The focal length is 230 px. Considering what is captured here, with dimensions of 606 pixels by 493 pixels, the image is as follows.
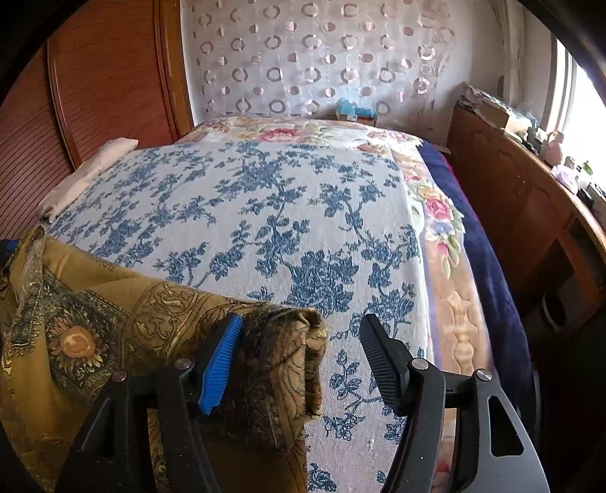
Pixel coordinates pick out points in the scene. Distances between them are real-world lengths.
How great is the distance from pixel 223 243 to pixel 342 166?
0.774 feet

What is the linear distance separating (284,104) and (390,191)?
1927 mm

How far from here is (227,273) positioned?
8.71 inches

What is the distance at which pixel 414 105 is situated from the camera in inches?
59.25

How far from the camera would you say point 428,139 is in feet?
5.51

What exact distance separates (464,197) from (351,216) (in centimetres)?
89.4

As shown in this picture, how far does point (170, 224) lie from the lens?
274 mm

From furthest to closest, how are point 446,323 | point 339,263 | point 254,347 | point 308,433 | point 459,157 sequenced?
point 459,157
point 446,323
point 339,263
point 308,433
point 254,347

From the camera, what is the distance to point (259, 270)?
0.22 metres

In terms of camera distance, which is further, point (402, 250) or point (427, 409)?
point (402, 250)

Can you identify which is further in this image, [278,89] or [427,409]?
[278,89]

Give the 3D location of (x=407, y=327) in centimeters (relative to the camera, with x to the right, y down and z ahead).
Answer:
(9.4, 5.8, 18.8)

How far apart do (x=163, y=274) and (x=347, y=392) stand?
0.21 meters

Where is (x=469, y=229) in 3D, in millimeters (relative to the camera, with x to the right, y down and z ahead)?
(597, -112, 678)

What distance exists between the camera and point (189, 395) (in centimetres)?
6.3

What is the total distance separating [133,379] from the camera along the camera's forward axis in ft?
0.20

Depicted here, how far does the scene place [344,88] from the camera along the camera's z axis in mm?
1566
